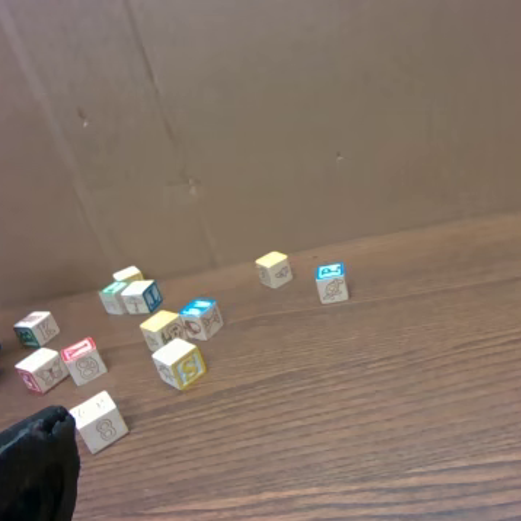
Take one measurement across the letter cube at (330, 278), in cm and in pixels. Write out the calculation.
Physical size ~ 3.8 cm
Edge pixels: (328, 265), (334, 301)
Size in pixels = sqrt((334 - 328)**2 + (301 - 265)**2) = 36 px
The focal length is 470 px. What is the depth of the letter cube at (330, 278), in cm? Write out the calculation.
Distance = focal length * physical size / size in pixels = 470 * 3.8 / 36 = 49.6 cm
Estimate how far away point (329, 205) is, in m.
0.610
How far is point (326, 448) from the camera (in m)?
0.322
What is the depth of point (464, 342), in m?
0.392
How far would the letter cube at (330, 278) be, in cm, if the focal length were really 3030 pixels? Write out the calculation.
Distance = focal length * physical size / size in pixels = 3030 * 3.8 / 36 = 319.8 cm
